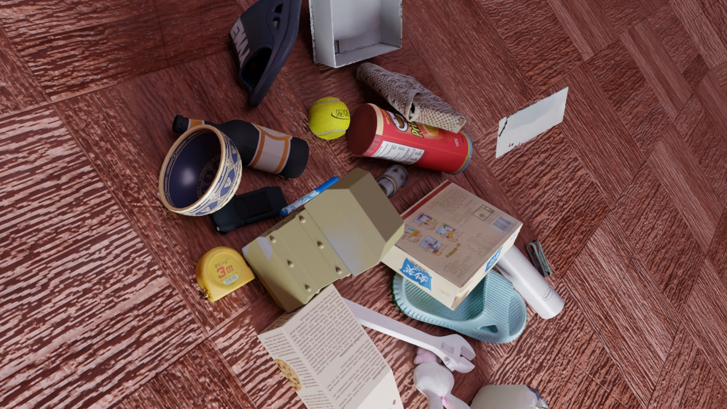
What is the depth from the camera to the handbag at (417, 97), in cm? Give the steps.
Edge pixels: (362, 63), (455, 132)
True span parallel to the image plane ≈ 20.0 cm
Span in the image = √((455 - 362)² + (132 - 63)²) = 116 px
Focal length ≈ 520 px
Distance = focal length · true span / span in the image = 520 · 20.0 / 116 = 89.7 cm
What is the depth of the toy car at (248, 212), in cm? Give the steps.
Edge pixels: (211, 221), (284, 196)
True span parallel to the image plane ≈ 10.4 cm
Span in the image = √((284 - 211)² + (221 - 196)²) = 77 px
Distance = focal length · true span / span in the image = 520 · 10.4 / 77 = 70.2 cm
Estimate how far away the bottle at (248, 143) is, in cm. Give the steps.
Edge pixels: (173, 120), (307, 162)
True span parallel to the image plane ≈ 19.3 cm
Span in the image = √((307 - 173)² + (162 - 120)²) = 140 px
Distance = focal length · true span / span in the image = 520 · 19.3 / 140 = 71.7 cm
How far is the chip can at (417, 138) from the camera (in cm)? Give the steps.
Edge pixels: (348, 127), (472, 152)
True span parallel to the image plane ≈ 21.6 cm
Span in the image = √((472 - 348)² + (152 - 127)²) = 126 px
Distance = focal length · true span / span in the image = 520 · 21.6 / 126 = 89.1 cm
